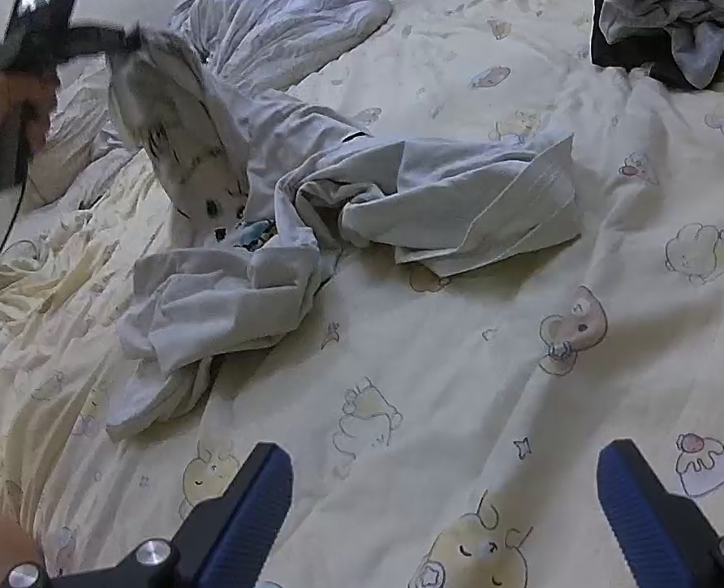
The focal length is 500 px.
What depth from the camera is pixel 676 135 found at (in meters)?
0.298

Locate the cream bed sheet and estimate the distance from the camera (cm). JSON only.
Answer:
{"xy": [647, 311], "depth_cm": 22.1}

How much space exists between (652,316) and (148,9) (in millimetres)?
1938

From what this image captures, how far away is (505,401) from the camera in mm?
228

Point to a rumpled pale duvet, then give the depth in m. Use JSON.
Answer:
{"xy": [282, 3], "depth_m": 1.084}

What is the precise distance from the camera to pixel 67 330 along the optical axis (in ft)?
2.046

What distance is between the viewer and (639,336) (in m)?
0.213

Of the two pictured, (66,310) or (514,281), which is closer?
(514,281)

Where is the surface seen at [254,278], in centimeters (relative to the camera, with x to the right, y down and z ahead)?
(-8.0, -1.2, 36.4)

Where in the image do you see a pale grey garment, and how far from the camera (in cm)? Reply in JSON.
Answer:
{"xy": [411, 198], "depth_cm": 33.2}

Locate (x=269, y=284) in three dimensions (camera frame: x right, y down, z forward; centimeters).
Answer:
(-6.8, -0.7, 36.3)

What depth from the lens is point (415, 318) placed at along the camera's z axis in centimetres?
31.3

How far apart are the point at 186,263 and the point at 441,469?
30.0cm

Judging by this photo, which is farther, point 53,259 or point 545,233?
point 53,259

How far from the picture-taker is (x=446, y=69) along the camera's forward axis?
2.030 feet

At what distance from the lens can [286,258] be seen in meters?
0.367

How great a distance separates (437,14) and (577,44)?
521 mm

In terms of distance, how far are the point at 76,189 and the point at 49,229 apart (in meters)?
0.192

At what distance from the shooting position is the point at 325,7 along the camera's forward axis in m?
1.084
